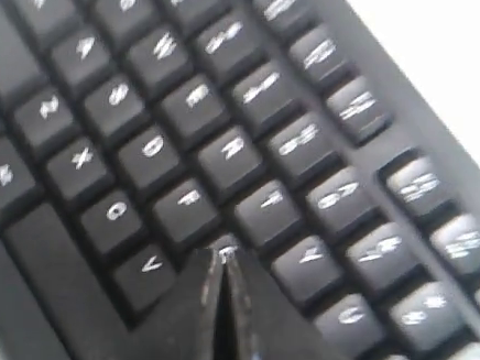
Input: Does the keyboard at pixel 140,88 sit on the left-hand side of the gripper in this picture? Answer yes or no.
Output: yes
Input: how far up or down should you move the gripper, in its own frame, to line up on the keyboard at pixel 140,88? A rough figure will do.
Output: Go 4 centimetres up.
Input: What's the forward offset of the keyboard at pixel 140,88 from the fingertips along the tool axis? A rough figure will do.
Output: I'd say 6 centimetres.
